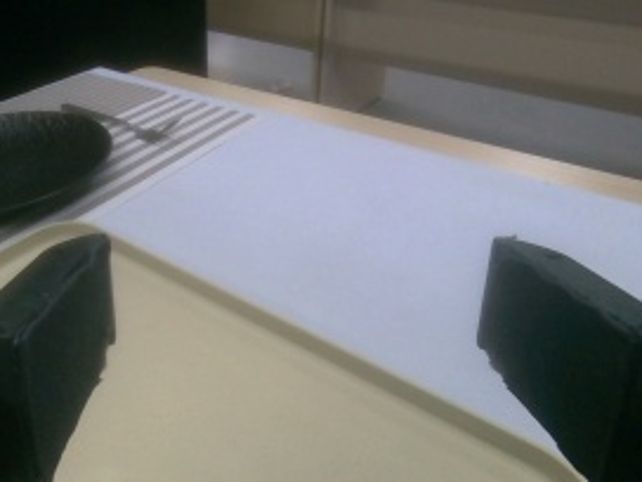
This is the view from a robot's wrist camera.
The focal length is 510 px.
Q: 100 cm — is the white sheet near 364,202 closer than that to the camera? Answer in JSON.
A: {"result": true}
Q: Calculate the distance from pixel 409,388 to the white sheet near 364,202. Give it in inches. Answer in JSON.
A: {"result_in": 7.9}
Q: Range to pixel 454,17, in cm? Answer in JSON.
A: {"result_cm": 143.8}
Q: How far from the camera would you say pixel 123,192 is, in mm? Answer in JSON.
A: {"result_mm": 435}
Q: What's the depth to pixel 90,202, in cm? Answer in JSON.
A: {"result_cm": 42.0}
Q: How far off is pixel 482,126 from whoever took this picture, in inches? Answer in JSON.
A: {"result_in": 61.7}
